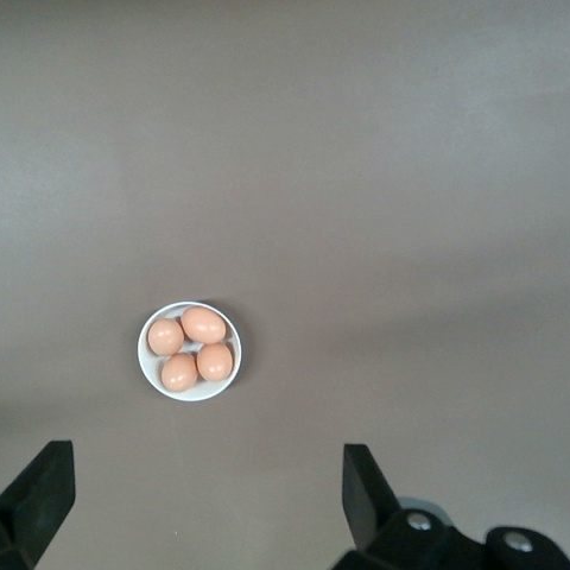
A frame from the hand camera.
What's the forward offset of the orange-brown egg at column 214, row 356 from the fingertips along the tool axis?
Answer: 34.5 cm
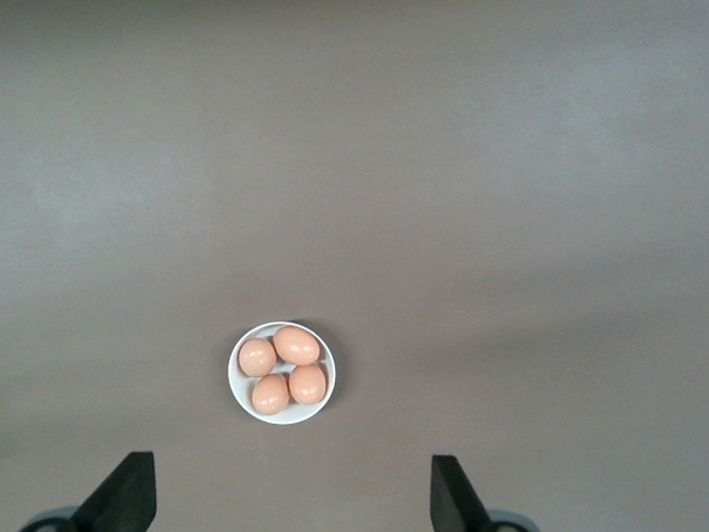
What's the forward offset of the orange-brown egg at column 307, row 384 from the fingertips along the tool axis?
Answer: 33.3 cm
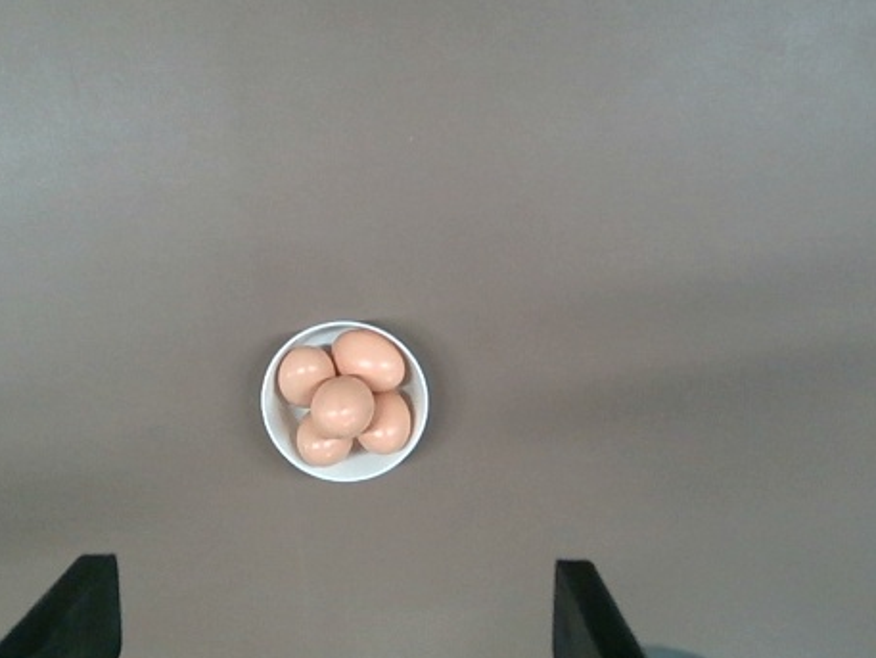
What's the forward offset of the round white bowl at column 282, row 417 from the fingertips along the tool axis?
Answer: 37.1 cm
